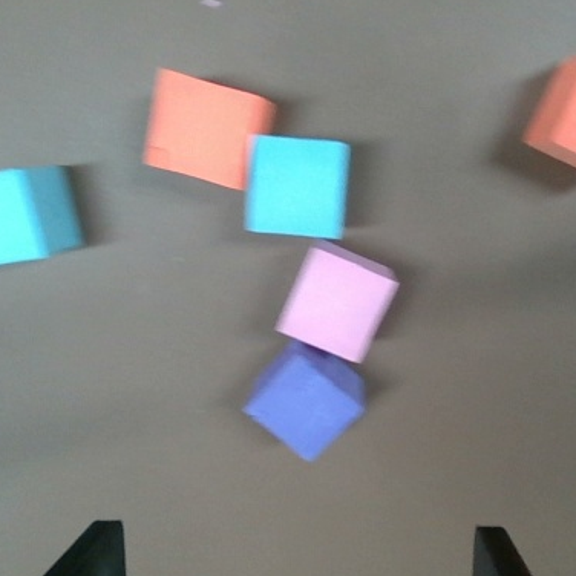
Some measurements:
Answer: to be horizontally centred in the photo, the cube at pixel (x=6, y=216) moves right.
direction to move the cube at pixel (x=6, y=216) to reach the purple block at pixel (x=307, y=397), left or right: right
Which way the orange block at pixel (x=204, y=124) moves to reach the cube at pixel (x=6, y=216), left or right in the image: left.
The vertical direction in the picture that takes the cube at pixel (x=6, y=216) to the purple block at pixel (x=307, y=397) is down.
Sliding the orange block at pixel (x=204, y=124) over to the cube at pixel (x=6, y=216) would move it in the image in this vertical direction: down.
